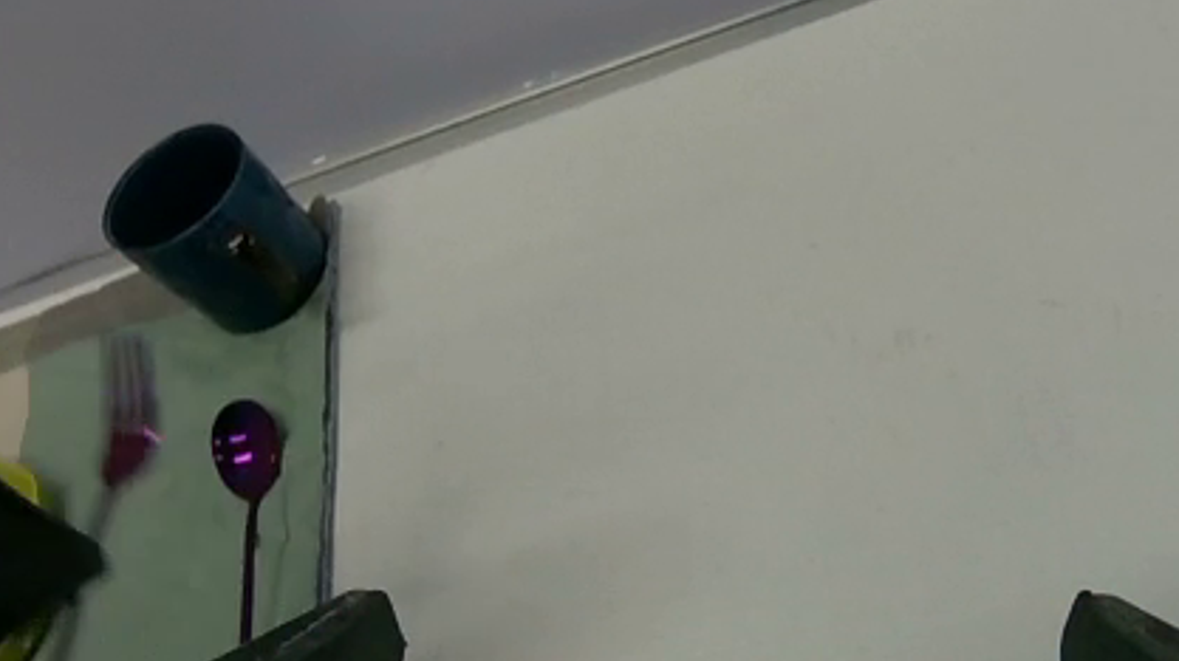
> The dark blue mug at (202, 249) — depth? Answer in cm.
57.9
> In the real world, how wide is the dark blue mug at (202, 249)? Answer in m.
0.080
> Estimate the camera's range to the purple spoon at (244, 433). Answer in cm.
57.7
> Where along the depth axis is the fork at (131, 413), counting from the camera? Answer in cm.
63.4
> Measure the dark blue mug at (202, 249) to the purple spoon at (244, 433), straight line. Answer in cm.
9.9
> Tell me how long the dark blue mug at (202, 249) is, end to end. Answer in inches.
4.6
